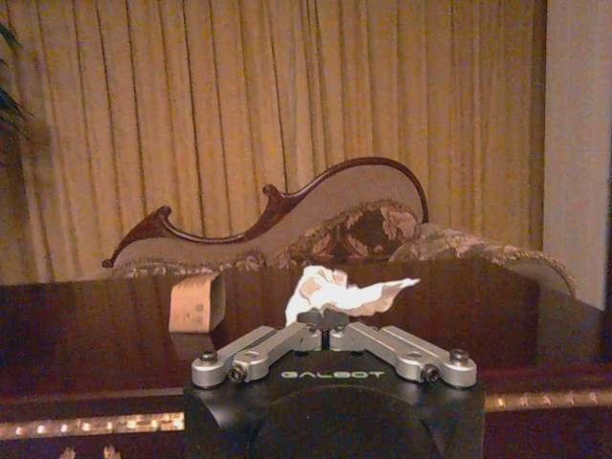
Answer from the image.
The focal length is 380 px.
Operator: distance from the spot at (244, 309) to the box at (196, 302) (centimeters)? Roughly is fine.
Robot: ~8 cm
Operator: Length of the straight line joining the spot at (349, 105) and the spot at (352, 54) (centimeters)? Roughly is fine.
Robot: Around 32 cm.
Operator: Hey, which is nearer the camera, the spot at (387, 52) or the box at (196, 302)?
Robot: Closer: the box at (196, 302)
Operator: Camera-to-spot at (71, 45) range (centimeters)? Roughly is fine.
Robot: It's roughly 228 cm from the lens.
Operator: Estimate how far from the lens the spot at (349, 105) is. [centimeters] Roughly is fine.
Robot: Somewhere near 237 cm.
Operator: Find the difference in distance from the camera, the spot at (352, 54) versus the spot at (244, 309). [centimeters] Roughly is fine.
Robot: 179 cm behind.
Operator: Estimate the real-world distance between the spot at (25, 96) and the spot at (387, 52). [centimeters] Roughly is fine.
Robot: Around 228 cm.
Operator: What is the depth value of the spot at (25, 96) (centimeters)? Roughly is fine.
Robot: Its depth is about 231 cm.
